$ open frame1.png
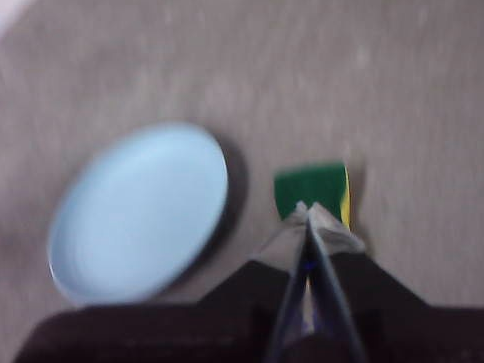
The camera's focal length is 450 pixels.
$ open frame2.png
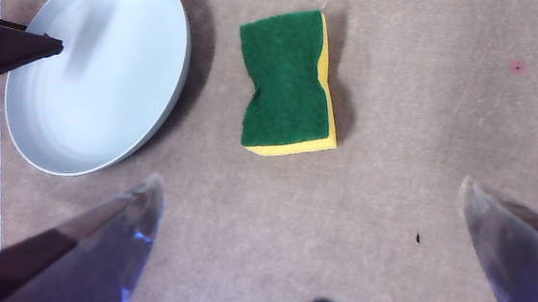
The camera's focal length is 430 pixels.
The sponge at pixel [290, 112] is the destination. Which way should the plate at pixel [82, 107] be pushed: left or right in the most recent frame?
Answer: right
